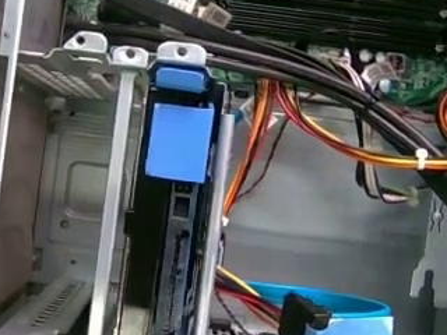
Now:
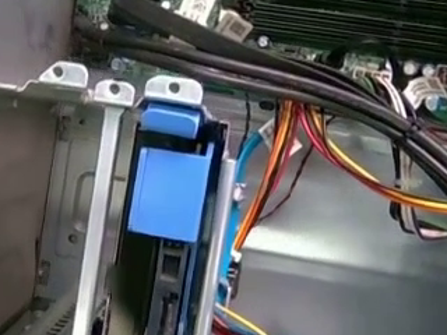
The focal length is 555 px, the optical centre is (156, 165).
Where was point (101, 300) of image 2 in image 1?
[121, 241]
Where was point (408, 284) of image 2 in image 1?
[372, 250]
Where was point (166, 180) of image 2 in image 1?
[176, 131]
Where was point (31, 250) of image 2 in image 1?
[29, 233]
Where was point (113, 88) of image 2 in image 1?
[129, 53]
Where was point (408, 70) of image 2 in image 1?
[363, 57]
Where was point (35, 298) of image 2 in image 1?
[29, 282]
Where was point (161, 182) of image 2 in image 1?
[172, 132]
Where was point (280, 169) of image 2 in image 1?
[260, 142]
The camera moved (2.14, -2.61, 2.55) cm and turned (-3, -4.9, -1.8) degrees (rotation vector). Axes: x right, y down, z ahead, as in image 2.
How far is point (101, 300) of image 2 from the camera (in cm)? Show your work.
Same point in image 1: (121, 241)
Lens distortion: small
With the camera's turn undone = (121, 241) rotated by (3, 4.9, 1.8) degrees = (167, 211)
Parallax in y = 211 - 300 = -89 px
Pixels from centre = 211 - 165 = 46 px
Depth = (focal length * move down - pixels from centre * move ahead) / parallax = (555 * (-2.61) - 46 * 2.55) / (-89) = (-1448.55 - 117.3) / (-89) = -1565.85 / (-89) = 17.6 cm
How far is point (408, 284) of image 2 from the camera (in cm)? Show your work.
Same point in image 1: (372, 250)
Lens distortion: small
With the camera's turn undone = (372, 250) rotated by (3, 4.9, 1.8) degrees = (424, 231)
Parallax in y = 231 - 284 = -53 px
Pixels from centre = 231 - 165 = 66 px
Depth = (focal length * move down - pixels from centre * move ahead) / parallax = (555 * (-2.61) - 66 * 2.55) / (-53) = (-1448.55 - 168.3) / (-53) = -1616.85 / (-53) = 30.5 cm
